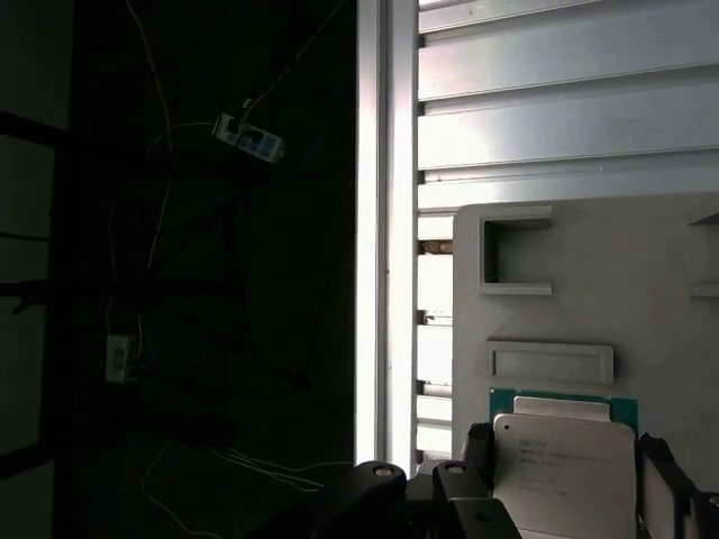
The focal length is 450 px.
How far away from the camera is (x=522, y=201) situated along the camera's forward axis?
18.2 centimetres

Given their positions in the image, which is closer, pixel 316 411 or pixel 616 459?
pixel 616 459

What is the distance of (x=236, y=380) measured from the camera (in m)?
1.093

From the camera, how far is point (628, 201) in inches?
6.15

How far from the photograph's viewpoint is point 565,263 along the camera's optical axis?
0.163 m

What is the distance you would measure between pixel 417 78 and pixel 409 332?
4.65 inches

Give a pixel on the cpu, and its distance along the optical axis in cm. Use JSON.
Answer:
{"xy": [562, 455], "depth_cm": 12.2}

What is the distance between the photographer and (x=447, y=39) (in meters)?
0.204

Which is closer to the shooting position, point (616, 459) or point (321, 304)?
point (616, 459)

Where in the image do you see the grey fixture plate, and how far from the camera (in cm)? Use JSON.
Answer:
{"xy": [630, 280], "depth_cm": 15.5}

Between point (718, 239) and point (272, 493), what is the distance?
1090 millimetres

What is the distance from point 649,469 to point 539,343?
0.194 ft

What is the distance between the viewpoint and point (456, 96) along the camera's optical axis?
200mm

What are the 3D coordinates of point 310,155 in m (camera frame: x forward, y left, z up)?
(1.001, 0.105, 0.275)

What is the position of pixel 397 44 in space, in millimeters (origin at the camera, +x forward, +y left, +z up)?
(209, -19, 110)

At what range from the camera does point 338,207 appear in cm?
97.3

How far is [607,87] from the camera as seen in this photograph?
17.9 cm

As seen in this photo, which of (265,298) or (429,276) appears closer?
(429,276)

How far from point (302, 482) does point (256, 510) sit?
161 millimetres
